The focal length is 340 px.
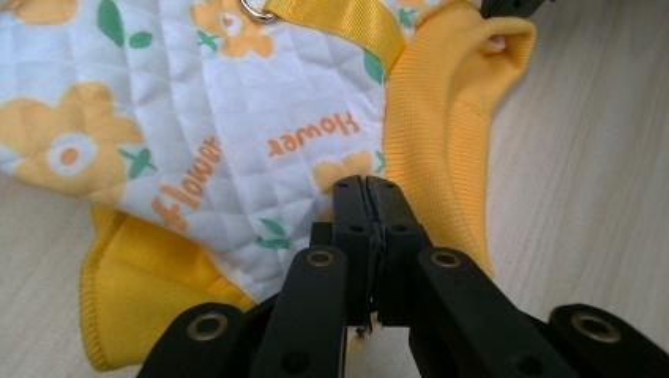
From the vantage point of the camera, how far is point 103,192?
0.085 metres

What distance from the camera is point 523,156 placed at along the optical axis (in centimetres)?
14.3

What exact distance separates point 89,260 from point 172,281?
0.83 inches

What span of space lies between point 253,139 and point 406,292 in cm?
5.8

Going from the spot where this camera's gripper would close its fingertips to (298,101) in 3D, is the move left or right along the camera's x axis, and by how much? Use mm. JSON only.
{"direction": "left", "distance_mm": 20}

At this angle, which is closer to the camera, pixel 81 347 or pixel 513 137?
pixel 81 347

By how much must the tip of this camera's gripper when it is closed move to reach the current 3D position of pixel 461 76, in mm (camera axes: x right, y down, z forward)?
(34, -47, 5)

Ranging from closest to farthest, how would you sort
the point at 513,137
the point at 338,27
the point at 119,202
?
the point at 119,202 < the point at 338,27 < the point at 513,137

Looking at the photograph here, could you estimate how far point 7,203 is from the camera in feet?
0.375

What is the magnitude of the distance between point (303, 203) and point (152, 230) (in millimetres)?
42

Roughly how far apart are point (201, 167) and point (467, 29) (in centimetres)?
9.6

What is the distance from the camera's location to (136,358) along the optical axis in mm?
83

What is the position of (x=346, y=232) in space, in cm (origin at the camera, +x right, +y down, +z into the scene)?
(0.3, 1.0, 7.6)

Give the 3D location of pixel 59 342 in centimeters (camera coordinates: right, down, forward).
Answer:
(-8.3, 4.6, 10.2)

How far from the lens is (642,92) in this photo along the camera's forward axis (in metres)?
0.163

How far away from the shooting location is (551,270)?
0.414ft

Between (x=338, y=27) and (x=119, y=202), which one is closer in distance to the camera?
(x=119, y=202)

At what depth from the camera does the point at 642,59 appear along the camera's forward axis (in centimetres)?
17.1

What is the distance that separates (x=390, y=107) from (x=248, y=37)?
51 millimetres

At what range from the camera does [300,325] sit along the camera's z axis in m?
0.054

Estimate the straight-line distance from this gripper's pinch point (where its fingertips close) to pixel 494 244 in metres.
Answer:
0.054

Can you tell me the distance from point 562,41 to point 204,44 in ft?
0.557

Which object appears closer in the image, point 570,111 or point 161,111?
point 161,111

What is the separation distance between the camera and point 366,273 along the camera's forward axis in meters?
0.078

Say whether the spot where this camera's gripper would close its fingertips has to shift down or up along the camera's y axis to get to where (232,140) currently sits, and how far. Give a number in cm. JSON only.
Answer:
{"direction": "up", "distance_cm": 2.1}

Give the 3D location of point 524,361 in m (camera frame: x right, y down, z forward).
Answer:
(0.027, 0.024, 0.048)

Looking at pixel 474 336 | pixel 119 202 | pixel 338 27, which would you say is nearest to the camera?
pixel 474 336
